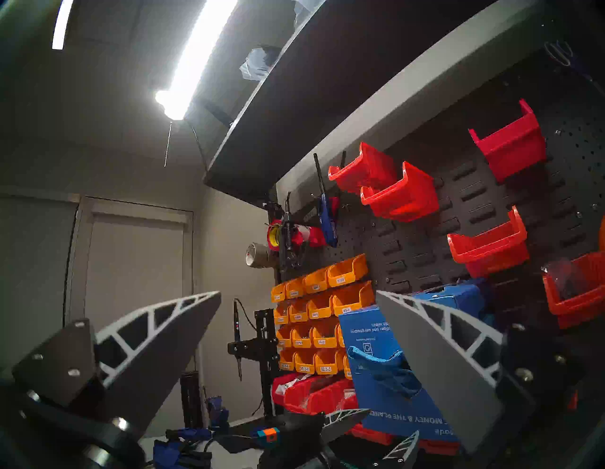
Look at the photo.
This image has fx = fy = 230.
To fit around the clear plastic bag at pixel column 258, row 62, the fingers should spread 6 cm.
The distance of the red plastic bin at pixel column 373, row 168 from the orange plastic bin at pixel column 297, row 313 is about 50 cm.
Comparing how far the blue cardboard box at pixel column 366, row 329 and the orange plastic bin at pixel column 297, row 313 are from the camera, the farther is the orange plastic bin.
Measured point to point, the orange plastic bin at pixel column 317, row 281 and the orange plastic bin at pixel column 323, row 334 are 15 cm apart.
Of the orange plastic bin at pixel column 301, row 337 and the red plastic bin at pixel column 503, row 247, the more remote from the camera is the orange plastic bin.
